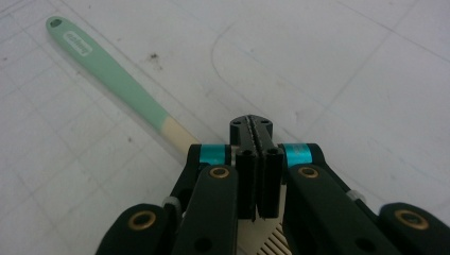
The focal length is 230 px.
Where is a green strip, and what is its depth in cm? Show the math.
Pixel: (70, 37)
Edges: (100, 79), (116, 62)
Apparent size = sqrt((116 - 100)^2 + (79 - 62)^2) = 23 px
Actual size: about 1.3 cm
Distance = focal length * actual size / apparent size = 230 * 1.3 / 23 = 13.0 cm
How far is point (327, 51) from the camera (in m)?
0.134
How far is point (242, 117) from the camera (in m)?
0.109
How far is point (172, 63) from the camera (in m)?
0.131
